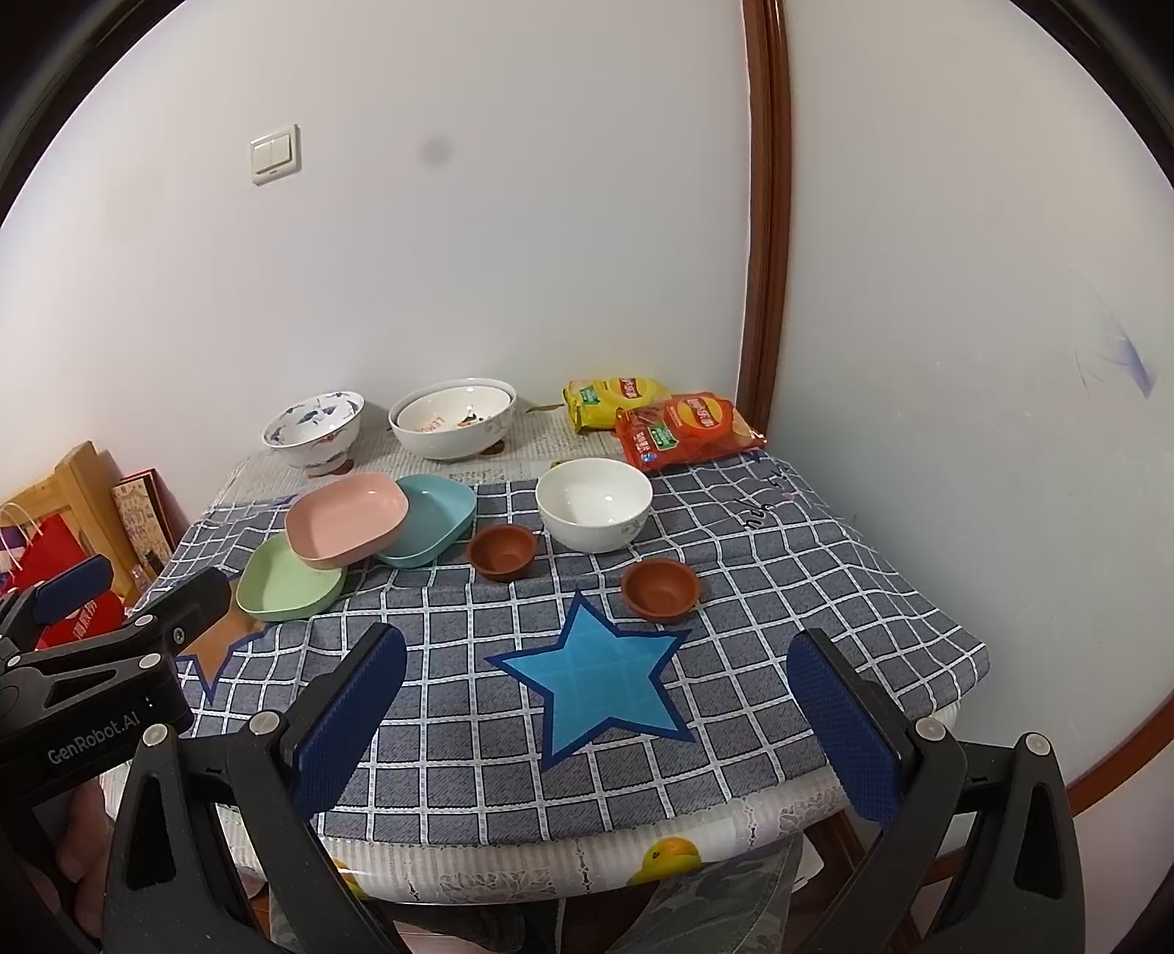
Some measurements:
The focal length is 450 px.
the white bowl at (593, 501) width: 4.7 inches
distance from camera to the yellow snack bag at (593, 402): 26.5 inches
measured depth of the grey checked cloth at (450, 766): 11.2 inches
